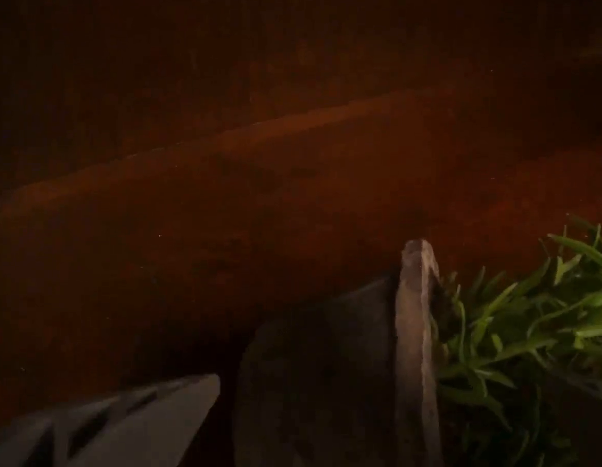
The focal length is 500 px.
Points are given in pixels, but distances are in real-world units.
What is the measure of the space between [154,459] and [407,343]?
5.4 cm

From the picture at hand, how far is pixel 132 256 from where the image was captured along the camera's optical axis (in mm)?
252

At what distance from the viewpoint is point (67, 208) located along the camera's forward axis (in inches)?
10.84

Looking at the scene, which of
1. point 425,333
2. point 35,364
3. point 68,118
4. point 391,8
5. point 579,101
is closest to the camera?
point 425,333

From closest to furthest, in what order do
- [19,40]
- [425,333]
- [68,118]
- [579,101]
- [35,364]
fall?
[425,333]
[35,364]
[19,40]
[68,118]
[579,101]

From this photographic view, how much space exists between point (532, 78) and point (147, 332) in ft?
1.19

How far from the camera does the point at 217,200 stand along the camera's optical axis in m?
0.28

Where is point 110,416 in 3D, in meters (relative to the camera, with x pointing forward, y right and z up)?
(0.087, -0.033, -0.031)

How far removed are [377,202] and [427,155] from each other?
0.06 m

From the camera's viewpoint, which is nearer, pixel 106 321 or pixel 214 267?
pixel 106 321

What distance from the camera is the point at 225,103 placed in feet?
1.01

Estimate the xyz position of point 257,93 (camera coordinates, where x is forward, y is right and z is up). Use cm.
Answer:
(31.2, -2.8, 8.7)

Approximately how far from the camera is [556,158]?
1.058 ft

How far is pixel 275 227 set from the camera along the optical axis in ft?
0.88

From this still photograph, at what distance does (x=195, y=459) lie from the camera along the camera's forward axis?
183 millimetres

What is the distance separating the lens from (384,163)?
31.0 centimetres

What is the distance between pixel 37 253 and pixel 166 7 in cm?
13.8

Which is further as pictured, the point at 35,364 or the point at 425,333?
the point at 35,364

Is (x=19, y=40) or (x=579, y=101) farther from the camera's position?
(x=579, y=101)

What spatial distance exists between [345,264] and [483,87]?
223 millimetres

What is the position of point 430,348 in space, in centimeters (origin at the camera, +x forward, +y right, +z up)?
(10.5, 2.7, -2.5)

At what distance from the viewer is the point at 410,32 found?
1.096ft

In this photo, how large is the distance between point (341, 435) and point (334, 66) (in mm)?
268
